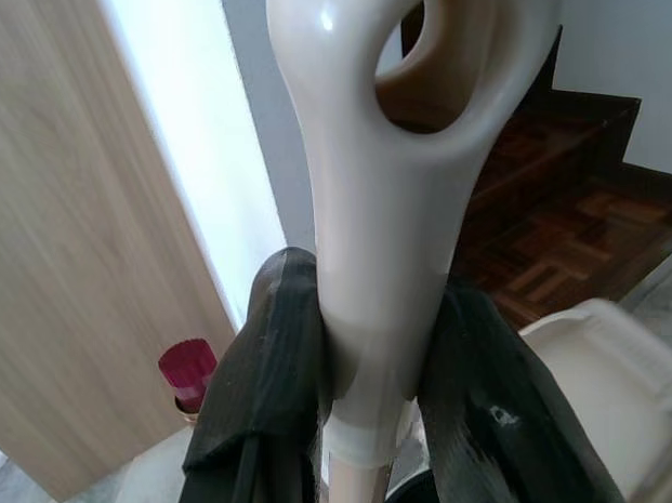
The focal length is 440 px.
Camera distance of the spot at (170, 432) in millimeters? A rough figure will do.
=> 992 mm
Is the spot at (94, 254) located more distant from the camera compared to the spot at (372, 295)?
=> yep
Determine the distance from the spot at (372, 295) to the spot at (170, 432). Measure in millimeters. A rough figure will do.
=> 1077 mm
Which one is more distant from the lens: the spot at (112, 372) or the spot at (181, 177)?
=> the spot at (112, 372)
Out of the spot at (141, 137) and the spot at (227, 75), which one is the farther away?
=> the spot at (141, 137)
How far does the spot at (112, 372) sit from the spot at (227, 75) in millimeters? A rough figure will do.
=> 737 mm
